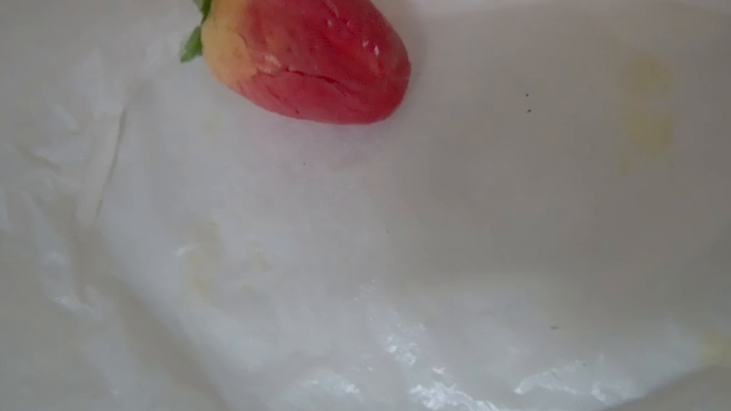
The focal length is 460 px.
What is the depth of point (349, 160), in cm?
18.2
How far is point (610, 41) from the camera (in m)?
0.171
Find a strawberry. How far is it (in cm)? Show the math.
Location: (296, 40)
Opposite edges: (196, 4), (409, 75)
Apparent span = sqrt((409 - 196)**2 + (75 - 4)**2) = 225 px
Real span ~ 7.6 cm
Distance from the camera = focal length * real span / apparent span = 460 * 7.6 / 225 = 15.5 cm
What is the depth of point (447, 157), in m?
0.176
